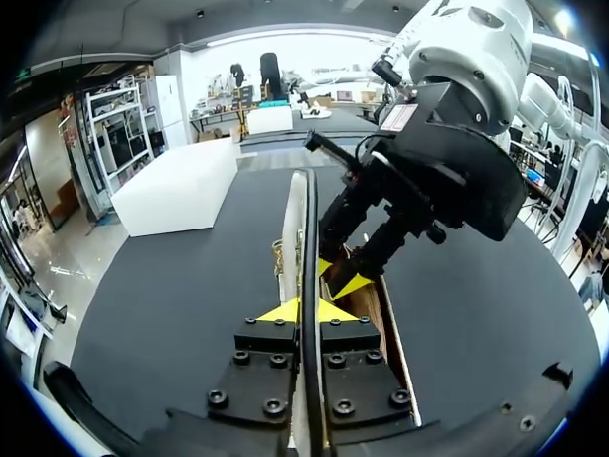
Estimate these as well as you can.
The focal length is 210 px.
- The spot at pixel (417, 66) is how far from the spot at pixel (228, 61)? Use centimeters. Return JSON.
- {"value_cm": 607.2}
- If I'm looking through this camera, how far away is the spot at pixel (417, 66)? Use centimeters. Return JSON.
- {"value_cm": 10.8}
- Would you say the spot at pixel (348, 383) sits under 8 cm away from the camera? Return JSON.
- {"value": true}
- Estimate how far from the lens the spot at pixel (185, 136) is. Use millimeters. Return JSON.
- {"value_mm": 4430}
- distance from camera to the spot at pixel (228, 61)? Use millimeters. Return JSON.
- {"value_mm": 3932}
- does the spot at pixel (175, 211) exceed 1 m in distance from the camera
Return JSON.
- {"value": false}
